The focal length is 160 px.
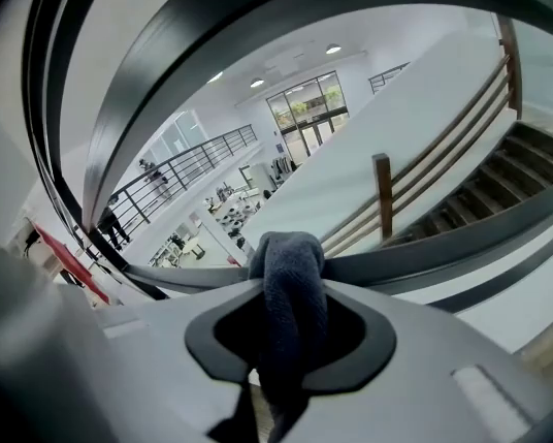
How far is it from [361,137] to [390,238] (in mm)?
1358

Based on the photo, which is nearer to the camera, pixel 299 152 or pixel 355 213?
pixel 355 213

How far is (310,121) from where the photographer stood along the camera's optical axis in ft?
20.930

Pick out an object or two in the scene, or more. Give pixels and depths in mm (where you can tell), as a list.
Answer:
- dark curved metal handrail (457, 243)
- dark grey terry cloth (292, 297): 85 mm

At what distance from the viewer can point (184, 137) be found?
484.6cm

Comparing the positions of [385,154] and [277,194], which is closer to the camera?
[385,154]

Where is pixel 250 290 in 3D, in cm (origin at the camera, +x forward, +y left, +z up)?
(9.6, 1.7, -4.4)

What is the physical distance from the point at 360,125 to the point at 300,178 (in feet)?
2.697

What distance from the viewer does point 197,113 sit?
4.246 m

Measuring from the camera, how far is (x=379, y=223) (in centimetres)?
171.4

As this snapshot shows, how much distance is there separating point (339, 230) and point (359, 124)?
4.288ft

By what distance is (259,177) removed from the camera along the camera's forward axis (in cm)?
842.9

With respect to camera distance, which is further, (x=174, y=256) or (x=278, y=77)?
(x=174, y=256)

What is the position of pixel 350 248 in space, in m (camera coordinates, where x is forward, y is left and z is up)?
(2.139, -1.072, -0.414)

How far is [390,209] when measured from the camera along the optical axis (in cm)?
147.6

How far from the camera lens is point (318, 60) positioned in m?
4.074

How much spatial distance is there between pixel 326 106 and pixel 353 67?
83.58 inches

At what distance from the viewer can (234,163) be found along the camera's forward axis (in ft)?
16.731
